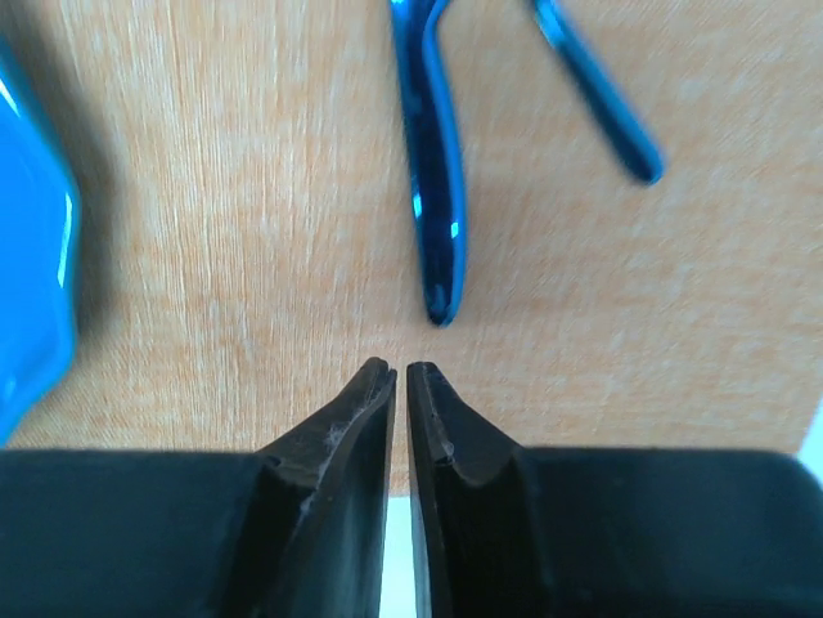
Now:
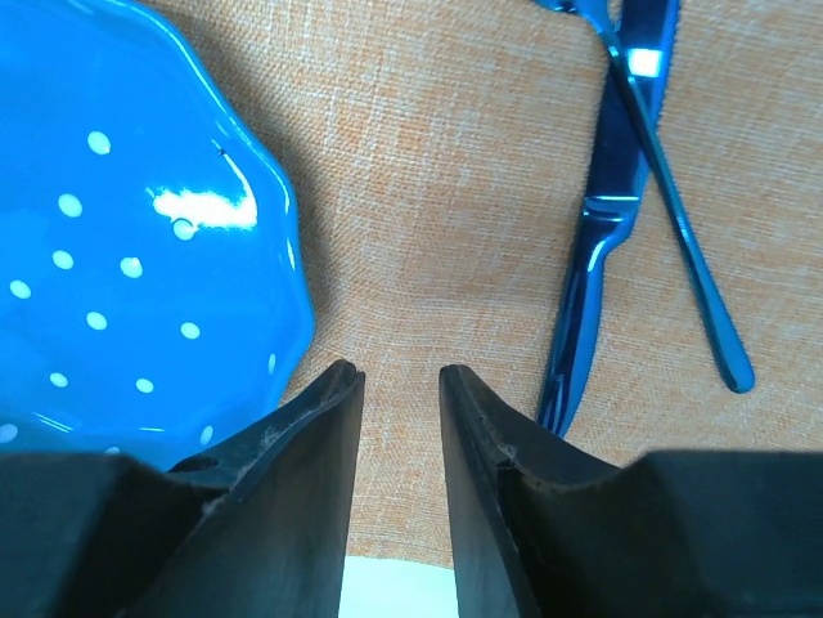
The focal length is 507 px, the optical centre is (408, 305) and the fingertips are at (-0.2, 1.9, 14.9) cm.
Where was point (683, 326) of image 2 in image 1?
[560, 110]
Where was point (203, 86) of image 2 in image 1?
out of view
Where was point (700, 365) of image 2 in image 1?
[595, 159]
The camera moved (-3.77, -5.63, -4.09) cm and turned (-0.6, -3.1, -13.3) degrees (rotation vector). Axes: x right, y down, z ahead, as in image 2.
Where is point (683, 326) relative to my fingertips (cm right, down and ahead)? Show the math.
Match in image 1: (560, 110)
Lens distortion: small
With the camera's turn undone = (560, 110) rotated by (0.6, 3.1, 13.3) degrees = (634, 144)
Disparity in y = 144 − 326 = -182 px
Pixels from centre = 144 − 305 = -161 px
Depth = (focal length × move down − pixels from centre × move ahead) / disparity = (507 × (-5.63) − (-161) × (-4.09)) / (-182) = (-2854.41 − 658.49) / (-182) = -3512.9 / (-182) = 19.3 cm
Right of the camera = (x − centre x) × depth / focal length = (683 − 408) × 19.3 / 507 = 10.5 cm
Down from the camera = (y − centre y) × depth / focal length = (326 − 305) × 19.3 / 507 = 0.8 cm
From the fingertips = (right, down, depth) − fingertips = (10.5, 0.8, 19.3) − (-0.2, 1.9, 14.9) = (10.7, -1.1, 4.4) cm
Would closing now pinch that exact spot? no
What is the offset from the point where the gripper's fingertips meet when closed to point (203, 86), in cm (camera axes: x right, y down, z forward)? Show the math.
Match in image 1: out of view, so can't triangulate
Estimated depth ≈ 14.3 cm
Right of the camera = (x − centre x) × depth / focal length = (203 − 408) × 14.3 / 507 = -5.8 cm
Down from the camera = (y − centre y) × depth / focal length = (86 − 305) × 14.3 / 507 = -6.2 cm
From the fingertips = (right, down, depth) − fingertips = (-5.8, -6.2, 14.3) − (-0.2, 1.9, 14.9) = (-5.6, -8.1, -0.6) cm
Would closing now pinch that exact spot? no
